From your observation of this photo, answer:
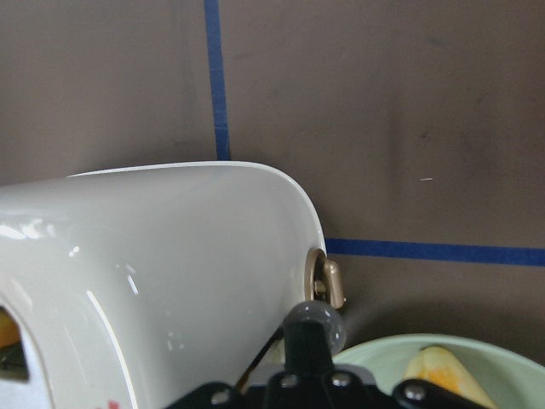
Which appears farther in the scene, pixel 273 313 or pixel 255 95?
pixel 255 95

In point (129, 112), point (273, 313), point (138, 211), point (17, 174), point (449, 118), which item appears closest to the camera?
point (138, 211)

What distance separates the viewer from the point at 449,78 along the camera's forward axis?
0.206 m

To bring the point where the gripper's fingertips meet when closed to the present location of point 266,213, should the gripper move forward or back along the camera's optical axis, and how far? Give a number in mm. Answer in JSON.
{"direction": "forward", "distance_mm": 25}

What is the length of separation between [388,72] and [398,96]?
0.046 feet

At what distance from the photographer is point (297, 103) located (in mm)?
238

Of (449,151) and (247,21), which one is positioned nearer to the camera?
(449,151)

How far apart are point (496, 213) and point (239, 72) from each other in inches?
6.65

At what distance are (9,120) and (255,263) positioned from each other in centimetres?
28.7

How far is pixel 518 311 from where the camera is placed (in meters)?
0.217

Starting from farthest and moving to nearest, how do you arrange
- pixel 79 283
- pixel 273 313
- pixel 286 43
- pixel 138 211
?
pixel 286 43, pixel 273 313, pixel 138 211, pixel 79 283

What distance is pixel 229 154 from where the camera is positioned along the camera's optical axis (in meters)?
0.262

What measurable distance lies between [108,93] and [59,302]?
0.214 meters

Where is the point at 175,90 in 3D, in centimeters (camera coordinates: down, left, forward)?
(-7.6, 6.6, 26.6)

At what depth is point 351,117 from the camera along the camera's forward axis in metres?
0.228

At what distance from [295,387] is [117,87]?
0.248 metres

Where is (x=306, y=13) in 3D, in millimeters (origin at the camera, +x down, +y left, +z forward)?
(-109, -18, 225)

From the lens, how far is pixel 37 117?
12.47 inches

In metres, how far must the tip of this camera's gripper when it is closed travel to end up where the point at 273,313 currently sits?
0.018

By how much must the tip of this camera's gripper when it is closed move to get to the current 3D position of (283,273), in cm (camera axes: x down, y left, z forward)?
(-2.6, 0.7, 2.0)

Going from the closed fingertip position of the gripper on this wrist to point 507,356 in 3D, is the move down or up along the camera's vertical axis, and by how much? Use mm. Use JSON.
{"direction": "down", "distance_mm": 20}

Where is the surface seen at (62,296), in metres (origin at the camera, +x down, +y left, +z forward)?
(0.026, 0.059, 0.111)

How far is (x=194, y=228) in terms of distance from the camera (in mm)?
144

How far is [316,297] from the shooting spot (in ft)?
0.685

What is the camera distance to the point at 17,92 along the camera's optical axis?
319mm

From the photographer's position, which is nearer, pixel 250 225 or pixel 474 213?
pixel 250 225

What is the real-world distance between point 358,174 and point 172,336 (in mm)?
151
